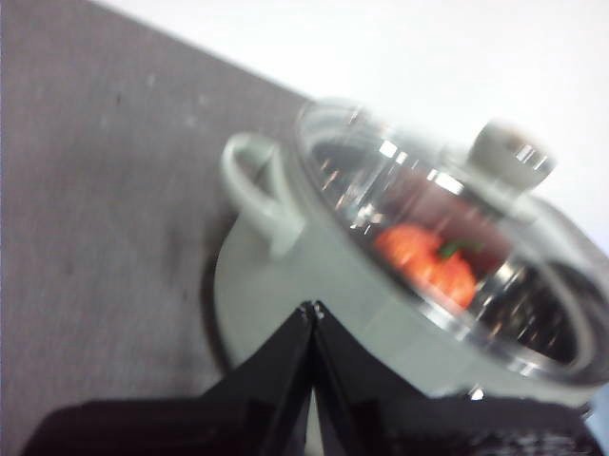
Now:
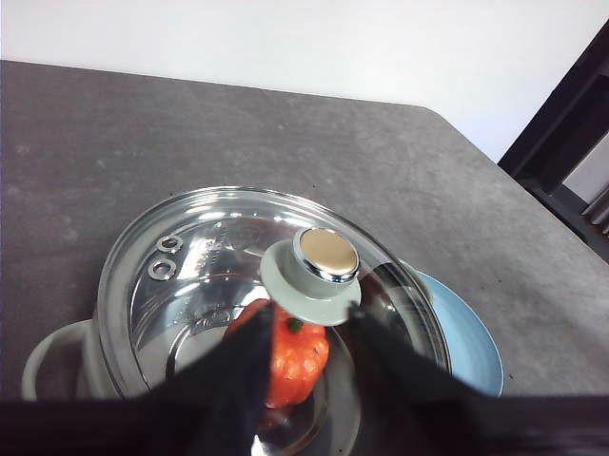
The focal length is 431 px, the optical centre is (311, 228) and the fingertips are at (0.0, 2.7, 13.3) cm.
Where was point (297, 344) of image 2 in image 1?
[439, 269]
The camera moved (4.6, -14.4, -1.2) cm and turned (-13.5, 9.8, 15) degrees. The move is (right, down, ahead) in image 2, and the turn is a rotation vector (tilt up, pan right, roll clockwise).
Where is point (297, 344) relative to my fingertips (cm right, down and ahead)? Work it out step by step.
Match in image 1: (439, 269)
Lens distortion: small
With the camera's turn undone = (439, 269) rotated by (13.5, -9.8, -15) degrees = (356, 144)
Shift in y = 144 - 344 = -200 px
Pixels from centre = 144 - 228 = -84 px
Depth = (focal length * move down - pixels from centre * move ahead) / shift = (431 * (-14.4) - (-84) * (-1.2)) / (-200) = (-6206.4 - 100.8) / (-200) = -6307.2 / (-200) = 31.5 cm
Right of the camera = (x - centre x) * depth / focal length = (297 - 311) * 31.5 / 431 = -1.0 cm
Down from the camera = (y - centre y) * depth / focal length = (344 - 228) * 31.5 / 431 = 8.5 cm
Offset = (right, down, depth) - fingertips = (-1.0, 8.5, 31.5) - (0.0, 2.7, 13.3) = (-1.0, 5.8, 18.2) cm
Between the fingers? no
